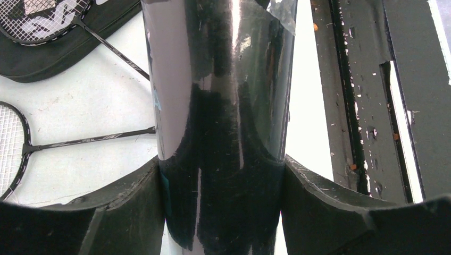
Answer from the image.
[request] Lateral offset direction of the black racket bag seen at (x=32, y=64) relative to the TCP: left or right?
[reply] Left
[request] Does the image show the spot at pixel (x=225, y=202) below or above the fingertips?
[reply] Below
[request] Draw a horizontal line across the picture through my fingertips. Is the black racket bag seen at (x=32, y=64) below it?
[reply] No
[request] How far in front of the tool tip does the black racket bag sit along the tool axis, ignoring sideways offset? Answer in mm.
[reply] 252 mm
